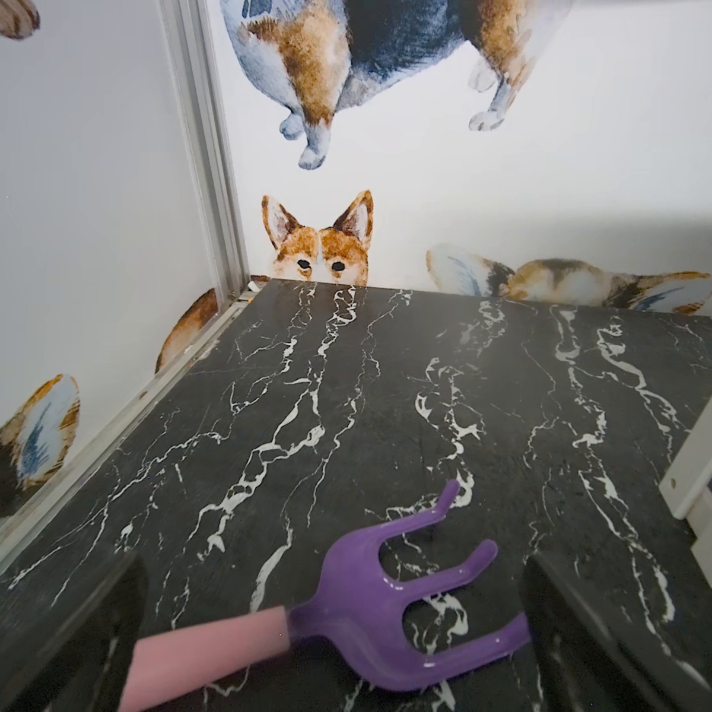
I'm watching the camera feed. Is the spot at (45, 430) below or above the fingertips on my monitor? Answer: Above.
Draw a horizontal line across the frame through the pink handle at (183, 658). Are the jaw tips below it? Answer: Nope.
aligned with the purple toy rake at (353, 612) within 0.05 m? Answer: Nope.
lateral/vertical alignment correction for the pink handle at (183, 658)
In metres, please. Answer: Left: 0.065 m, then down: 0.100 m.
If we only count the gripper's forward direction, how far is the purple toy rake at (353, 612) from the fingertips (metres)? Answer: 0.051 m.
